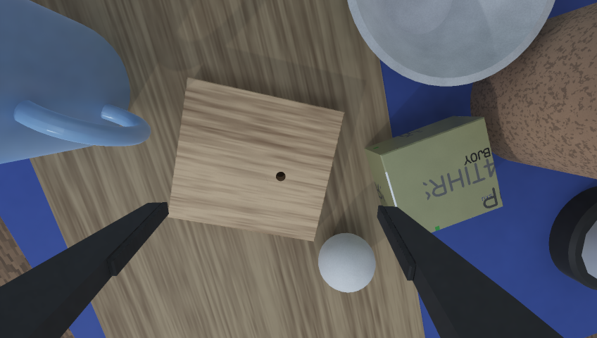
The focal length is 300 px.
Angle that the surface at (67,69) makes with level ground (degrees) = 90
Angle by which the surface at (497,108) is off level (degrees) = 90
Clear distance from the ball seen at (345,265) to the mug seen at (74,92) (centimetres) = 14
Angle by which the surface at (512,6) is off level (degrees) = 52
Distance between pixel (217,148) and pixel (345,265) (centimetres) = 12
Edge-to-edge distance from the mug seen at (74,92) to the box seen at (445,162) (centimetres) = 14
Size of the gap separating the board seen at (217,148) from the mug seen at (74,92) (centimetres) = 2
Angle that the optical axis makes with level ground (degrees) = 78
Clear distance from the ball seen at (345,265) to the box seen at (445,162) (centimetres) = 2
